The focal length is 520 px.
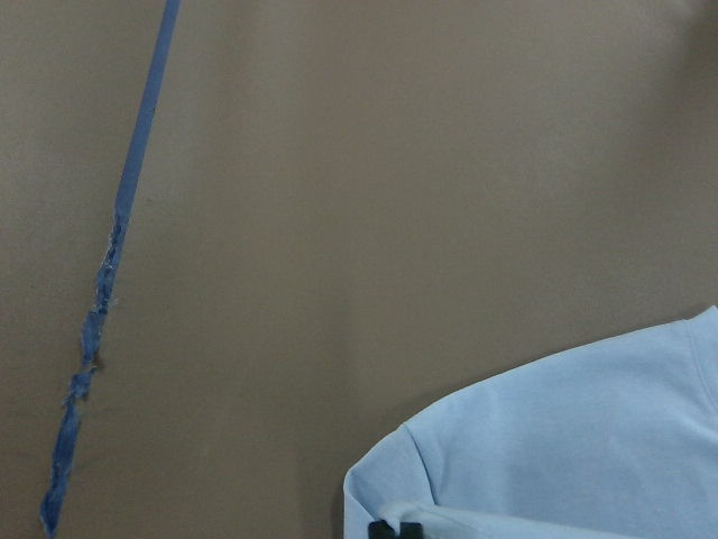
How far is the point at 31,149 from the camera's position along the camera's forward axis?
0.305 m

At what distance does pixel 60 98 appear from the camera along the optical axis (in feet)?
1.046

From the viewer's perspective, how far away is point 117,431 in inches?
9.61

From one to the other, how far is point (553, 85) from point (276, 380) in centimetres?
23.8

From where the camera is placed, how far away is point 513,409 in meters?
0.243

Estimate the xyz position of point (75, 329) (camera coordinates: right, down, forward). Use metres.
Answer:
(-0.143, 0.029, 0.263)

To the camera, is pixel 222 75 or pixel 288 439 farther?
pixel 222 75

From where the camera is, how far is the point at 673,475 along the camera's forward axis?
0.231 m

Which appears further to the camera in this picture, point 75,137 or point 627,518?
point 75,137

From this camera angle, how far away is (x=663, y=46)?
1.074 feet

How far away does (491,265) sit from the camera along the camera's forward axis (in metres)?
0.273

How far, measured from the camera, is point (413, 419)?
233mm

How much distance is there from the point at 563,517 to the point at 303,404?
0.409 ft

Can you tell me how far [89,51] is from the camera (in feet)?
1.092

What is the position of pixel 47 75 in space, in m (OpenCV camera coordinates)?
(-0.196, -0.123, 0.326)

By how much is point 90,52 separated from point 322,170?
0.577 feet

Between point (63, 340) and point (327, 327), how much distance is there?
0.433 feet

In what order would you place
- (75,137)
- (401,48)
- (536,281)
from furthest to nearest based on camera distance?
(401,48) > (75,137) > (536,281)

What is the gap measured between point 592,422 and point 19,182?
1.082ft

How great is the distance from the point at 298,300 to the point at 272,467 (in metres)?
0.081

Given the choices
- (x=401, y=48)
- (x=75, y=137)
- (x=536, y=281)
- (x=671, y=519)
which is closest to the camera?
(x=671, y=519)

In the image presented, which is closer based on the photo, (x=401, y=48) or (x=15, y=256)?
(x=15, y=256)

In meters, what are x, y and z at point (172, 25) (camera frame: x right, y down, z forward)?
(-0.122, -0.161, 0.340)
